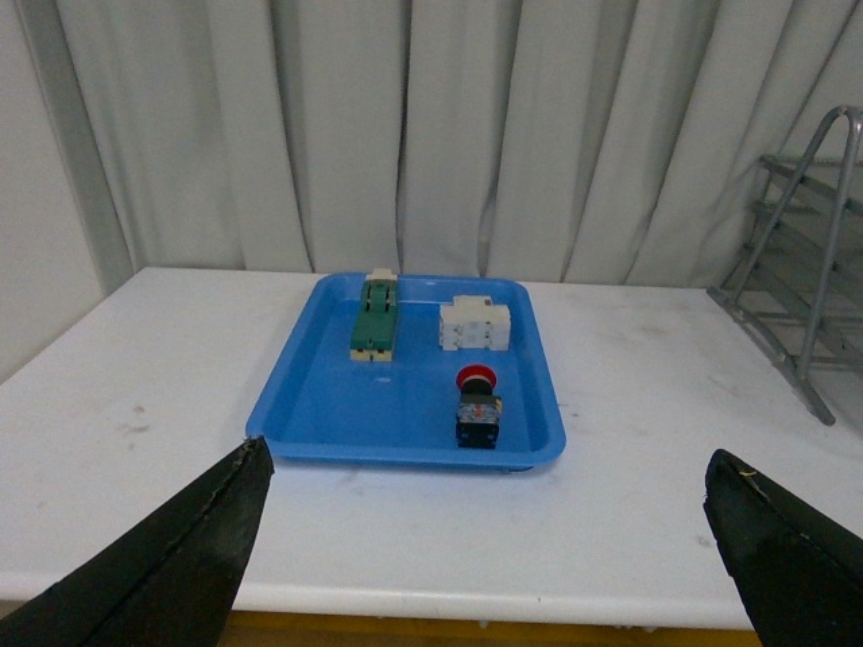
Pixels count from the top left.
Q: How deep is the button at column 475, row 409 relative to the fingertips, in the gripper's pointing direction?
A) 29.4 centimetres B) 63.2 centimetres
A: A
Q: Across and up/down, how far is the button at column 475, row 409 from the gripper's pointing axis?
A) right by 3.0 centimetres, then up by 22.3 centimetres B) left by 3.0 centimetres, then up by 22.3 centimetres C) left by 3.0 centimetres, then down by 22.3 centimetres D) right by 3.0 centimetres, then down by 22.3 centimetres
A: D
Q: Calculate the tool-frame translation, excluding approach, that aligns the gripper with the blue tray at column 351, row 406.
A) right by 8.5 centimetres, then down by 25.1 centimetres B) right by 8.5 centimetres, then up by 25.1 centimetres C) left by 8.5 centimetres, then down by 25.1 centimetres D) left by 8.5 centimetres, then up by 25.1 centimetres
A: C
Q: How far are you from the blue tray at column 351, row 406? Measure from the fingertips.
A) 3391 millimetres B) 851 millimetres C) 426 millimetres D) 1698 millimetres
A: C
